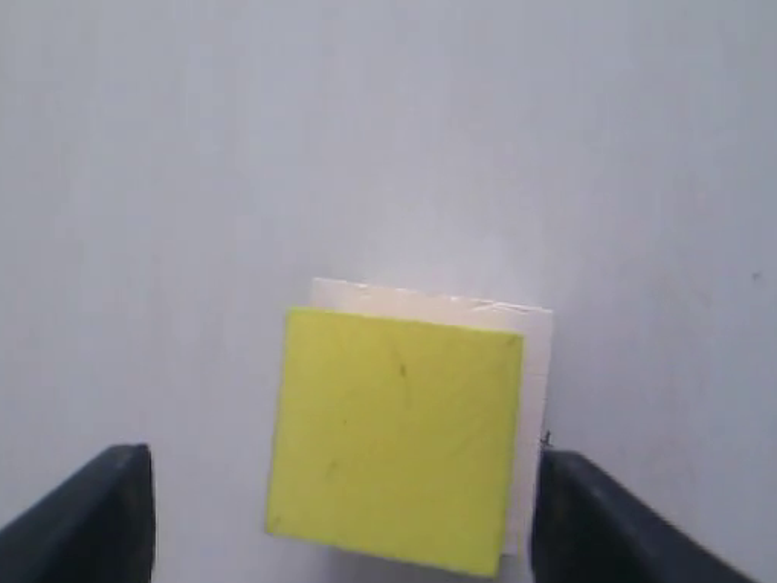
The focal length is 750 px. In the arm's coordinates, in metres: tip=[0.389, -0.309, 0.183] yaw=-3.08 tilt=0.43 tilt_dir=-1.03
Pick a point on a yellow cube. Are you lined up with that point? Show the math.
Yellow cube: pixel (396, 425)
Where the gripper would land: (406, 438)
Offset right in the image ≈ -0.003 m
Offset up in the image ≈ 0.003 m
Image right, in the arm's axes = (cos(yaw), sin(yaw)) = (cos(-3.08), sin(-3.08)) = (-0.998, -0.062)
Image up, in the arm's axes = (-sin(yaw), cos(yaw)) = (0.062, -0.998)
Move = offset right × image right + offset up × image up = -0.003 × (-0.998, -0.062) + 0.003 × (0.062, -0.998) = (0.003, -0.003) m
New position = tip + move = (0.389, -0.309) + (0.003, -0.003) = (0.392, -0.312) m
Distance to move = √(0.003² + (-0.003)²) = 0.004 m
Lined up (within 0.02 m)? 0.004 < 0.02, so yes
